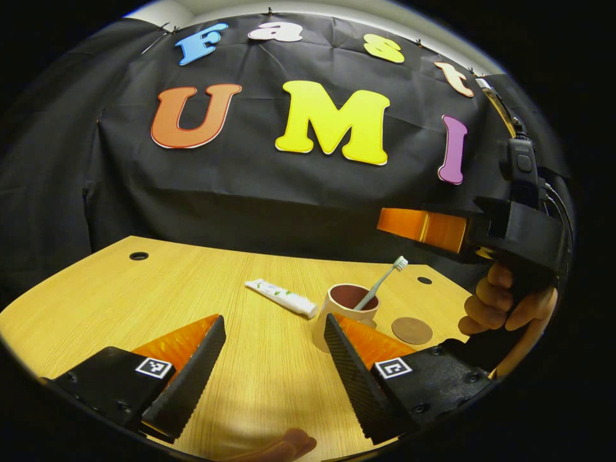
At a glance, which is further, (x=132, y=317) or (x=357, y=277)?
(x=357, y=277)

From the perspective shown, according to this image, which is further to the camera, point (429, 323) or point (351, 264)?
point (351, 264)

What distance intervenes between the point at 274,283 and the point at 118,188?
2.003 ft

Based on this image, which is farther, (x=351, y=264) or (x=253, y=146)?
(x=351, y=264)

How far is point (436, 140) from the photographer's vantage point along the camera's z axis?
54.0 cm

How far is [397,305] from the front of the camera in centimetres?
39.3

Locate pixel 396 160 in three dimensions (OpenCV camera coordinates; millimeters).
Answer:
(282, -246, 560)

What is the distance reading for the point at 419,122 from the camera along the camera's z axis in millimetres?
527

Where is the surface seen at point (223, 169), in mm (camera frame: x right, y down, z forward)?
(-231, -198, 517)

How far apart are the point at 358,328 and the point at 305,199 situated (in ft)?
1.564

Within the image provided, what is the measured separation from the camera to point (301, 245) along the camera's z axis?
2.002ft

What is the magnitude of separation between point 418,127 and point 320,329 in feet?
2.328

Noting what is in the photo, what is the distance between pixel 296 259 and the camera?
581 millimetres

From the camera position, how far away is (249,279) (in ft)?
1.346

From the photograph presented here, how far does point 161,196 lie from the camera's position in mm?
492

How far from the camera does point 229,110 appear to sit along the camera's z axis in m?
0.482

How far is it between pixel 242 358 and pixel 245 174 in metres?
0.497

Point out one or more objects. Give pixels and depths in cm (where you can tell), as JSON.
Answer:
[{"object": "cup", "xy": [345, 308]}, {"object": "toothpaste", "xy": [281, 296], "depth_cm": 33.8}]
